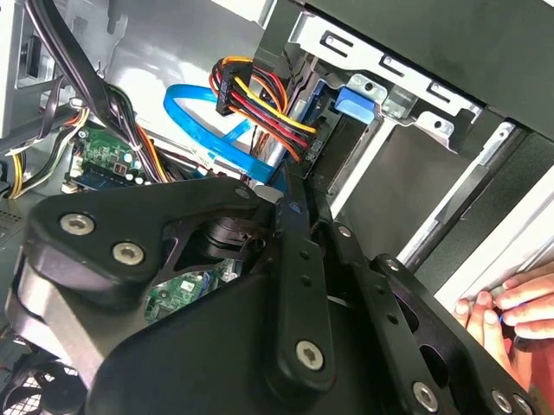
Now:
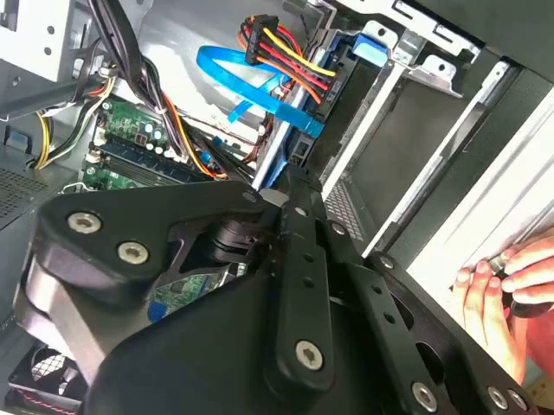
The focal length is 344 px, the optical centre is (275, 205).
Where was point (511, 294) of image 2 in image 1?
[513, 328]
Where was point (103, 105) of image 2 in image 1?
[79, 133]
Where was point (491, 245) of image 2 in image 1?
[491, 275]
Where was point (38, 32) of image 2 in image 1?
out of view
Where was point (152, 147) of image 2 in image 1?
[132, 177]
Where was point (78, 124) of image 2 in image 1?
[53, 152]
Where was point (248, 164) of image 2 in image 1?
hidden
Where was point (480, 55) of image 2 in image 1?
[482, 115]
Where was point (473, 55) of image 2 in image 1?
[474, 115]
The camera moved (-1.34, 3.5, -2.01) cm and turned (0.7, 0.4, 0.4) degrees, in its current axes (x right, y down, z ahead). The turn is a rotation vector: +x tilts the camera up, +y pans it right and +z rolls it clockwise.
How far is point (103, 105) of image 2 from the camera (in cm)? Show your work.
Same point in image 1: (79, 133)
Lens distortion: small
Corrected for the turn = (79, 133) rotated by (-0.7, -0.4, -0.4) degrees = (76, 138)
Parallax in y = 138 - 105 = 33 px
Pixels from centre = 138 - 205 = -67 px
Depth = (focal length * move down - pixels from centre * move ahead) / parallax = (344 * 3.5 - (-67) * (-2.01)) / 33 = (1204 - 134.67) / 33 = 1069.33 / 33 = 32.4 cm
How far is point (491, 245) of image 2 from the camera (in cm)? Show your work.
Same point in image 1: (491, 275)
Lens distortion: small
Corrected for the turn = (491, 275) rotated by (-0.7, -0.4, -0.4) degrees = (489, 278)
Parallax in y = 278 - 245 = 33 px
Pixels from centre = 278 - 205 = 73 px
Depth = (focal length * move down - pixels from centre * move ahead) / parallax = (344 * 3.5 - 73 * (-2.01)) / 33 = (1204 - (-146.73)) / 33 = 1350.73 / 33 = 40.9 cm
